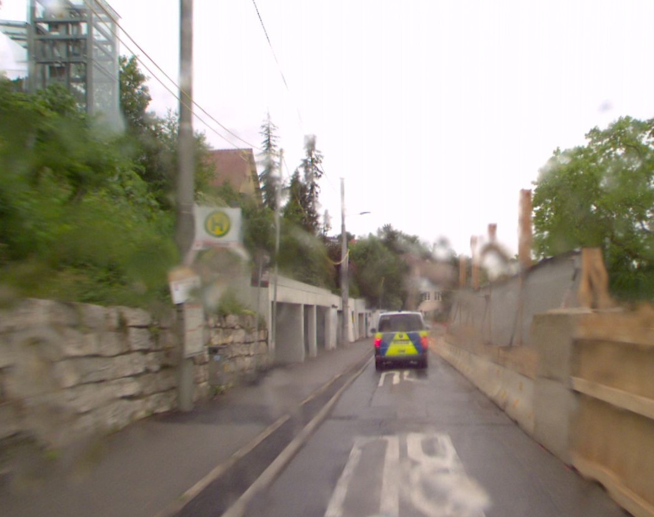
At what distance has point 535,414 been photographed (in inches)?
292

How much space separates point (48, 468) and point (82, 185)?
5.80 m

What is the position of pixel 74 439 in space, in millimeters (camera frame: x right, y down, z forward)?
(-2826, 2053, 7058)

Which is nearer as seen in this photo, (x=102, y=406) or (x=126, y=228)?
(x=102, y=406)

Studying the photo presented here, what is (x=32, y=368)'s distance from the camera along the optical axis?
6.60 meters

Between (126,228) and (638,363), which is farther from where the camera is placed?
(126,228)

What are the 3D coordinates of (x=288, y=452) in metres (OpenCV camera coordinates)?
(-0.39, 2.11, 6.52)

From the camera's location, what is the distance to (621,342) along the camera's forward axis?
16.0 ft

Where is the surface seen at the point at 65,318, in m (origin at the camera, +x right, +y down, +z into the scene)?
(-3.05, 0.74, 7.55)

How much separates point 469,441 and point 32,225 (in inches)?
228

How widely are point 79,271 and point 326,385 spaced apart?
617cm

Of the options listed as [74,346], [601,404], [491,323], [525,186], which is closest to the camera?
[601,404]

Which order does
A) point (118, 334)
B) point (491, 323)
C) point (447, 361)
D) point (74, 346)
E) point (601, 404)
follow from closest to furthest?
point (601, 404) < point (74, 346) < point (118, 334) < point (491, 323) < point (447, 361)

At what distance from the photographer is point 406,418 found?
904cm

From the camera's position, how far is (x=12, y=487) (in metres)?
5.32

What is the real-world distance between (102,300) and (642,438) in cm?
763

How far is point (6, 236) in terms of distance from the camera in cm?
773

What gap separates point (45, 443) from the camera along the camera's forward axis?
650 cm

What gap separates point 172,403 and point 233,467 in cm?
441

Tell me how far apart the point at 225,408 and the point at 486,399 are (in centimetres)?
466

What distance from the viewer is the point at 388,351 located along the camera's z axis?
1925cm

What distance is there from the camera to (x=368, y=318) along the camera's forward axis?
191 feet

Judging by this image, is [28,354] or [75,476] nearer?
[75,476]
